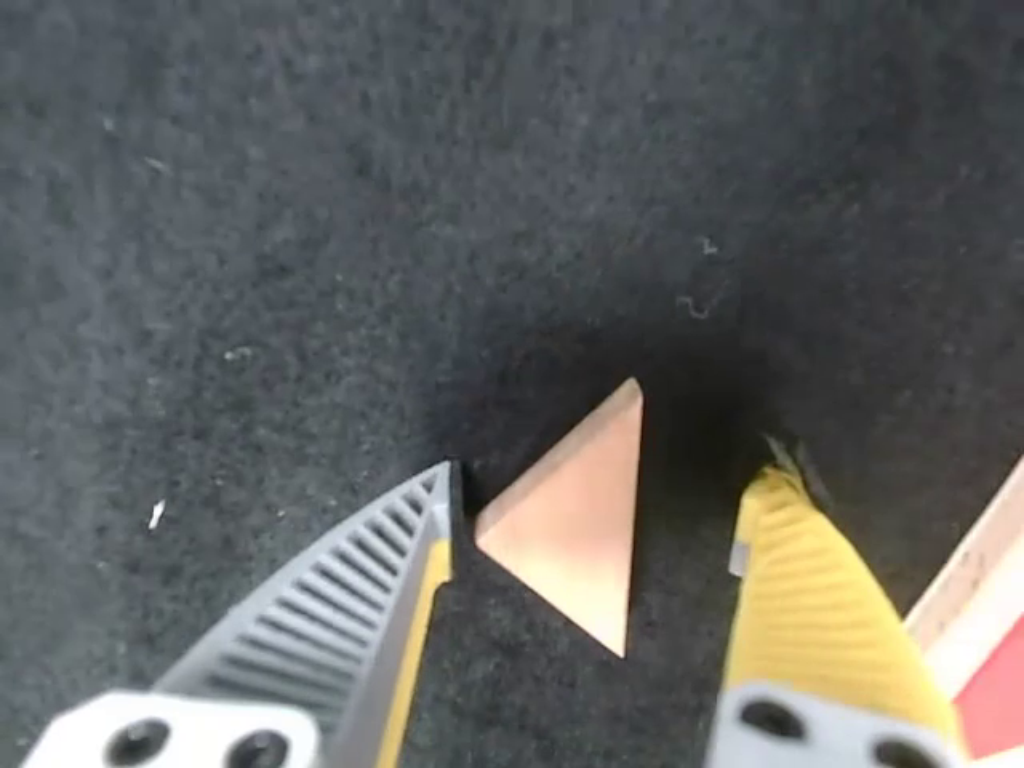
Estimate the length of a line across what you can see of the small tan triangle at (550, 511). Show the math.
Real size ≈ 2.3 cm
Opposite edges: (485, 507), (633, 518)
Size in the image = √((633 − 485)² + (518 − 507)²) = 148 px
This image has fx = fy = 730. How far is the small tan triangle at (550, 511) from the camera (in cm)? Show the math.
Depth = focal length × real size ÷ size in the image = 730 × 2.3 ÷ 148 = 11.3 cm
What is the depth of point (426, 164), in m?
0.090
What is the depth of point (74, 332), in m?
0.096
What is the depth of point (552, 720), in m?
0.130
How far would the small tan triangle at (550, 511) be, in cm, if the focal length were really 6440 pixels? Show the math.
Depth = focal length × real size ÷ size in the image = 6440 × 2.3 ÷ 148 = 100.1 cm
